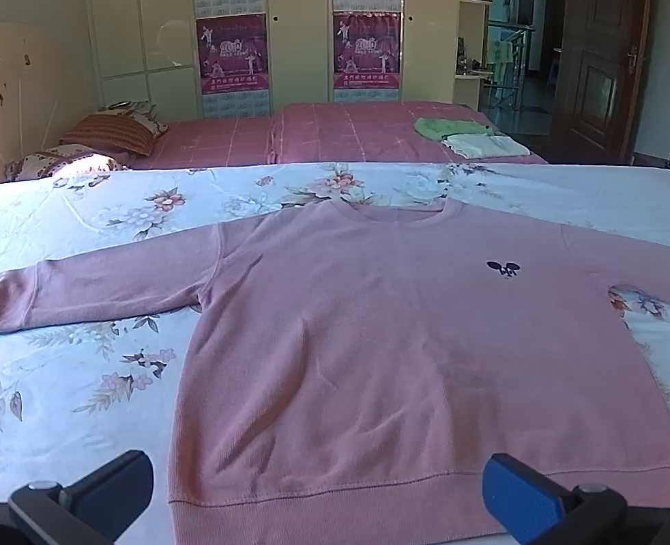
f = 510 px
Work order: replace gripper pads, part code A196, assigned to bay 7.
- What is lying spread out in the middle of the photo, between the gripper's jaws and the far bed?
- It is a pink sweatshirt.
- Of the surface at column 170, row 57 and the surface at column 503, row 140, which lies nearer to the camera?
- Pretty sure it's the surface at column 503, row 140.
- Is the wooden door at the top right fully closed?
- No, it is open.
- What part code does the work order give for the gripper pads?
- The part code is A196.
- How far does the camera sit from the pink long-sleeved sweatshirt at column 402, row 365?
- Around 1.6 ft.
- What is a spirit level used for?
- A spirit level is used to check whether a surface is exactly horizontal or vertical.
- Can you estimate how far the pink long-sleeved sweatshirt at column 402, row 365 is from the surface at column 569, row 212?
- Straight line: 1.6 ft.
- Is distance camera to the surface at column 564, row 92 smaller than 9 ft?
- No
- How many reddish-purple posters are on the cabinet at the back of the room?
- There are two posters.
